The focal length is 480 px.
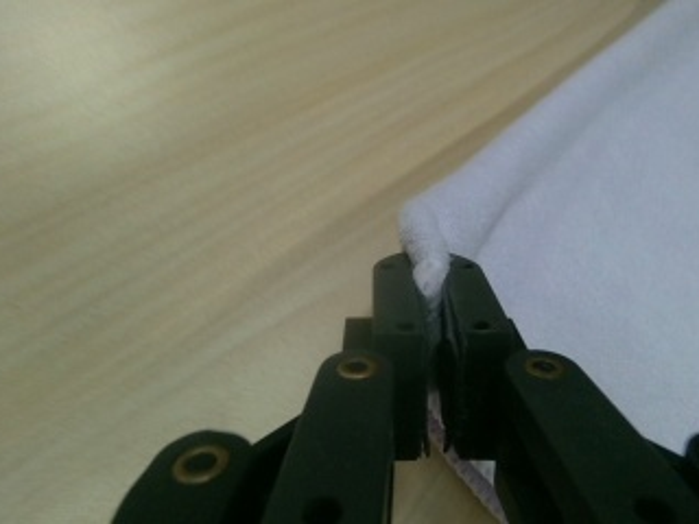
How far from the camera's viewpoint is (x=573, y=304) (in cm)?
13.9

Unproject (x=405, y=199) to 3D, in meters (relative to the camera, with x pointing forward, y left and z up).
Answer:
(0.165, -0.020, 0.022)

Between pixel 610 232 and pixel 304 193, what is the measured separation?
10.9cm

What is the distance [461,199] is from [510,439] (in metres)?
0.091

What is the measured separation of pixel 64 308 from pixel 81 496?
0.149 ft

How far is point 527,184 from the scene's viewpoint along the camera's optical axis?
0.167 m

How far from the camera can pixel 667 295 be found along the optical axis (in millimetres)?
154

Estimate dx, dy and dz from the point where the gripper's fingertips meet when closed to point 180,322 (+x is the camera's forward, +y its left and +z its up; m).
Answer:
(0.015, 0.061, -0.008)

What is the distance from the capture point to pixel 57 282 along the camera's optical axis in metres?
0.127

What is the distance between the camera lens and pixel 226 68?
7.11 inches

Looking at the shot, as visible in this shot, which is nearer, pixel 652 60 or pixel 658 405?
pixel 658 405

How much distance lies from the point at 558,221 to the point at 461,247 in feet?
0.156

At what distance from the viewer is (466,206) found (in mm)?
147

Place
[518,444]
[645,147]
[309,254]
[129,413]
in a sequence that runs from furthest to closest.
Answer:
[645,147] > [309,254] > [129,413] > [518,444]

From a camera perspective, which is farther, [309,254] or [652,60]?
[652,60]

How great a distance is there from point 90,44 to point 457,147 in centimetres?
13.9

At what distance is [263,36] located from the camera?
0.640ft

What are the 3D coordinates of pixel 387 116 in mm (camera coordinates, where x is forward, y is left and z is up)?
(185, -15, 57)

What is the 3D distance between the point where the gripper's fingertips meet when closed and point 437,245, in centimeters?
1.3

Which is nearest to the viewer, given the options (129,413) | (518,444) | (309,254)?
(518,444)

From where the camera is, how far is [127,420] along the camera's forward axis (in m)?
0.113

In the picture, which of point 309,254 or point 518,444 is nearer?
point 518,444

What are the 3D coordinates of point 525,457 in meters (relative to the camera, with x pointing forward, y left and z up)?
(0.065, -0.025, -0.028)

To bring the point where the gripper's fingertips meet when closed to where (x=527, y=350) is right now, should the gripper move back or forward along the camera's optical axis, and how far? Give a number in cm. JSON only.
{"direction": "back", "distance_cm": 4.0}

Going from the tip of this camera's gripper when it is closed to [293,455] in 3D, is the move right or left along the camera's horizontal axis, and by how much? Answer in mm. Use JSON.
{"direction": "left", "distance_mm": 23}

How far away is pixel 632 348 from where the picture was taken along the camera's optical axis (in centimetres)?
13.5

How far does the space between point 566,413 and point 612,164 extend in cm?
15.7
